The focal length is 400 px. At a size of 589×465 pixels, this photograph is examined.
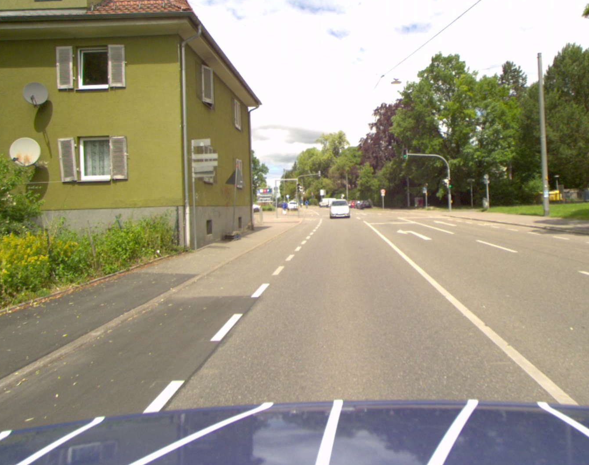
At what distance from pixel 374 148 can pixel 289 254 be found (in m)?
59.6

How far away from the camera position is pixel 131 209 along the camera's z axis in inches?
487

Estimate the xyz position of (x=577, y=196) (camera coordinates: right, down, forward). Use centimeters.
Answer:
(3782, -480, 4884)

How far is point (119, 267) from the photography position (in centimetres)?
919

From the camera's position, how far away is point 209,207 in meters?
14.6

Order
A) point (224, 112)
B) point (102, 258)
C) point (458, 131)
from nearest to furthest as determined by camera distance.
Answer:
point (102, 258) < point (224, 112) < point (458, 131)

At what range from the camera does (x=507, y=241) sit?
524 inches

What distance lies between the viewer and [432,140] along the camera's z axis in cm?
4529

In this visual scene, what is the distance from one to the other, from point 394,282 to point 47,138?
11.1 meters

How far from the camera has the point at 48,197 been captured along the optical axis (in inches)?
499

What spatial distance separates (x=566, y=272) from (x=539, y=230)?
11.1m

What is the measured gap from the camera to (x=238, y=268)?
10573mm

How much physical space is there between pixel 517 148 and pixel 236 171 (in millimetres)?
33072

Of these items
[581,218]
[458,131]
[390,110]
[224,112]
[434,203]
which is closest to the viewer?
[224,112]

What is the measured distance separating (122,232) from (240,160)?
942cm

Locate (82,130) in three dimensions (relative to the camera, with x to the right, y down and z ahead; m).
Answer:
(-6.19, -3.05, 12.41)

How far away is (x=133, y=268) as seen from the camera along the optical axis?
9968mm

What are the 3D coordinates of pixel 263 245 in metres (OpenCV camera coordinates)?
(-1.09, 0.45, 15.44)

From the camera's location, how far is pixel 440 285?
284 inches

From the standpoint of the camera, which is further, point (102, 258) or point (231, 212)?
point (231, 212)

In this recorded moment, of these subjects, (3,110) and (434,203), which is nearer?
(3,110)

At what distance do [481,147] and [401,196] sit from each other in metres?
15.4

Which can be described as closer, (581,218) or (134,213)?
(134,213)
